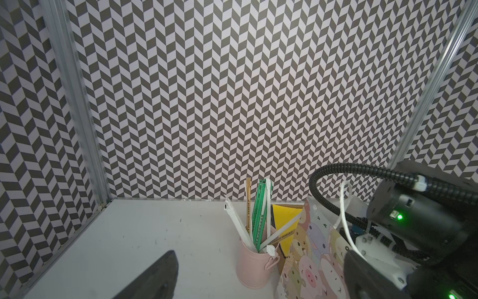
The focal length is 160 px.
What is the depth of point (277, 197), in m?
0.738
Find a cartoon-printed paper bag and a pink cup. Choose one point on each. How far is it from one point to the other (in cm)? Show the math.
Cartoon-printed paper bag: pixel (301, 272), depth: about 28.2 cm
Pink cup: pixel (256, 264), depth: about 37.3 cm
Difference in the image plane: about 8.6 cm
Depth difference = 37.3 - 28.2 = 9.1 cm
Total distance = sqrt(difference in the image plane^2 + depth difference^2) = sqrt(8.6^2 + 9.1^2) = 12.5 cm
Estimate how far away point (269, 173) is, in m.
0.687
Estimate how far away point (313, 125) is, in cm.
64.4
